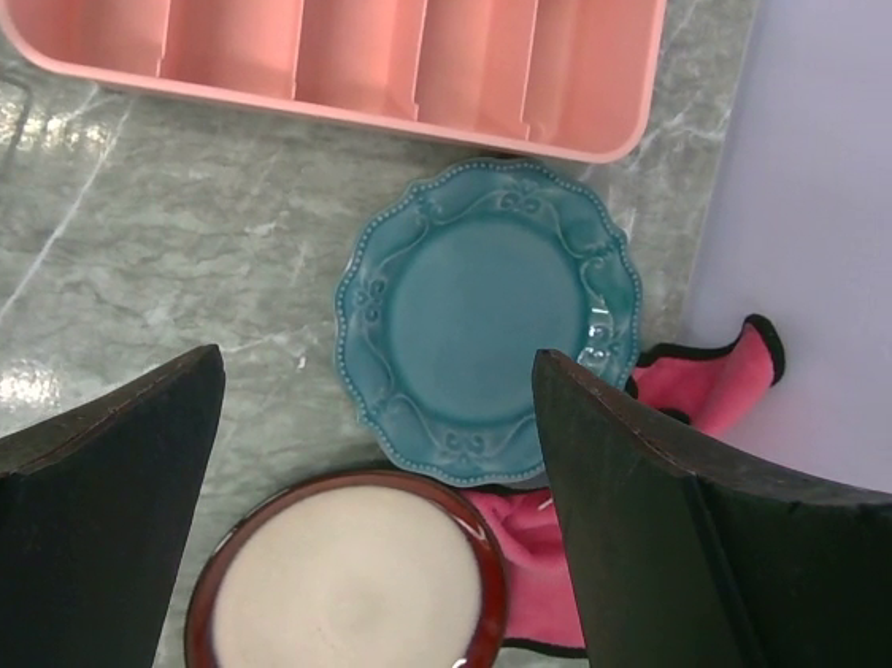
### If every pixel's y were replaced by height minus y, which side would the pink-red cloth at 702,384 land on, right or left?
right

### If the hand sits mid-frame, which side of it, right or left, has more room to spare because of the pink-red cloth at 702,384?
left

